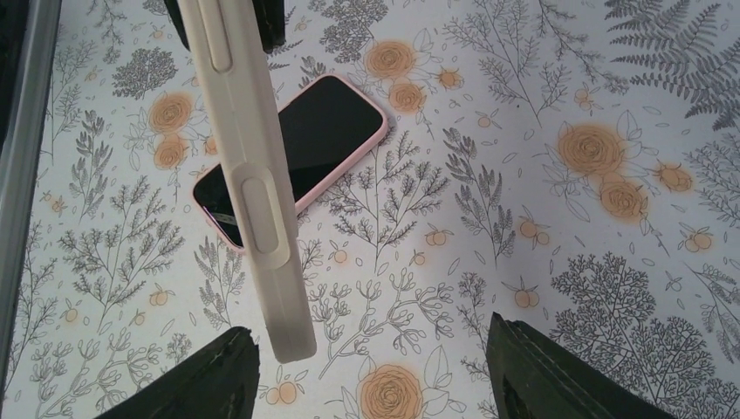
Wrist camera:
Q1. what's the real distance the point at x=83, y=363 to the point at x=249, y=222
Measure in meters. A rough figure will do.
A1. Approximately 0.27 m.

Q2. How much farther from the camera is the point at x=603, y=101 than the point at x=265, y=285? Measure in meters. A rough figure will do.
A2. I'd say 0.19 m.

Q3. Could you estimate how far the point at x=83, y=363 is from the camera? Measure in meters. A rough figure will do.
A3. The camera is 0.26 m from the point at x=83, y=363.

Q4. Please tell me the depth of the point at x=302, y=43 as seen from the camera. Measure in meters. A rough figure will do.
A4. Roughly 0.33 m from the viewpoint.

